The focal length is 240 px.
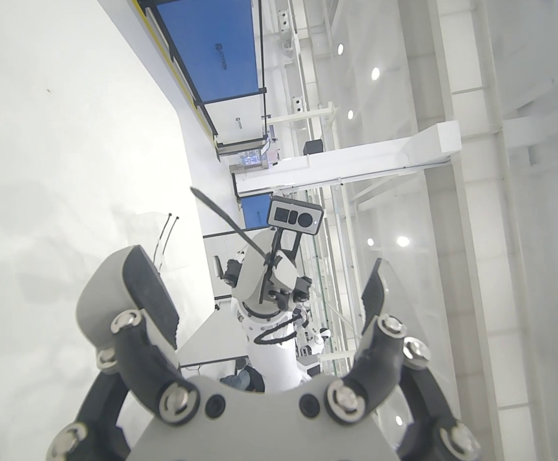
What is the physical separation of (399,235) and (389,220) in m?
0.347

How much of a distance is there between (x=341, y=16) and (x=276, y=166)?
126.89 inches

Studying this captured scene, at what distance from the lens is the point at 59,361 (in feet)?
0.587

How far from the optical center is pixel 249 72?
276.7cm

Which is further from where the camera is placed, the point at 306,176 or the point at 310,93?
the point at 310,93

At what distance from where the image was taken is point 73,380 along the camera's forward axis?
0.187 metres

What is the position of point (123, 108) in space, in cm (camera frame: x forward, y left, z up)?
(37.3, 26.3, 20.7)

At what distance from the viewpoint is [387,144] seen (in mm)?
3231

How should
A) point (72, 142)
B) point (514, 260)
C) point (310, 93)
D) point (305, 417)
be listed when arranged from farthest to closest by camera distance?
point (310, 93)
point (514, 260)
point (72, 142)
point (305, 417)

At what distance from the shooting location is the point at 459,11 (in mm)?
2742

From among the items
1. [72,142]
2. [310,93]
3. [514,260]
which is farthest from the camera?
[310,93]

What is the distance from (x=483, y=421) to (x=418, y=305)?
165.2 cm

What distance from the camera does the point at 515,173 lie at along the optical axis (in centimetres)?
256.9

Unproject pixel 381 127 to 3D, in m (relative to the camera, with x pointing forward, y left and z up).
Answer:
(3.931, -1.650, 1.656)

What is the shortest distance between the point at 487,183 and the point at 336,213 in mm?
2624

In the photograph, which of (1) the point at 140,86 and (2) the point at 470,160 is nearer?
(1) the point at 140,86

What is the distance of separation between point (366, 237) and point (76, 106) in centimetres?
510.9

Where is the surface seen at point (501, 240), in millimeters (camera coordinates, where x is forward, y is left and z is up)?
(2665, -2483, -107)

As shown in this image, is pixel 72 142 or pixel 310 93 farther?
pixel 310 93

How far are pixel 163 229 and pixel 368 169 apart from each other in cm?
328.5

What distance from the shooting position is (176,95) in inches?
99.21

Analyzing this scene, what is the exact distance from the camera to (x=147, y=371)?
6.3 centimetres

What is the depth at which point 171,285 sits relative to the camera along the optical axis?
43.7cm
